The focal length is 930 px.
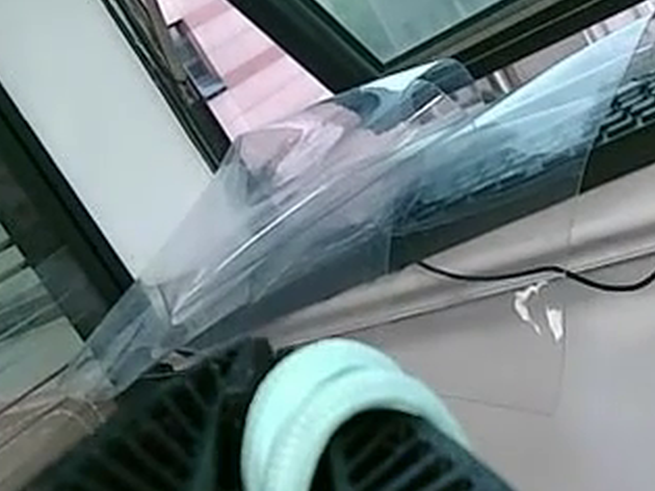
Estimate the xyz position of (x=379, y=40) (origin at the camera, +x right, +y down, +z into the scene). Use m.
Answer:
(0.050, -0.197, 0.893)

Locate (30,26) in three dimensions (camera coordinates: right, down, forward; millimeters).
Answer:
(-226, -167, 712)

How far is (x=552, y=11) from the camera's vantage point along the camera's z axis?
78.1cm

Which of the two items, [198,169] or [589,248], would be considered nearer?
[589,248]

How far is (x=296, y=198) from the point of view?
671 mm

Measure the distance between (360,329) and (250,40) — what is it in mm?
411

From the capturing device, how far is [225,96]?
33.34 inches

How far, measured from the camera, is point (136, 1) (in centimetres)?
79.0

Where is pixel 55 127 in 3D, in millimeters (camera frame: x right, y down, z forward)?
(-205, -89, 708)

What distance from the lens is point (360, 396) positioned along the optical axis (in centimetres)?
11.5

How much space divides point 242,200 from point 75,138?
0.443 feet

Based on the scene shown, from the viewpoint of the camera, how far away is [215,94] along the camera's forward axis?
0.84 metres

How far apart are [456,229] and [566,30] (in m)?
0.35

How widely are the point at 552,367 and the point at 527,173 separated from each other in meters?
0.11

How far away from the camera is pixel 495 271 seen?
489 mm

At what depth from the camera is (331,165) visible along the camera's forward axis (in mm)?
683

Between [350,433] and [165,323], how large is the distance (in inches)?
20.87

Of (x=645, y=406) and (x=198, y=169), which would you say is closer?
(x=645, y=406)

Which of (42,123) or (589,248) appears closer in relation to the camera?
(589,248)

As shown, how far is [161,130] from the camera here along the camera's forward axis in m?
0.78
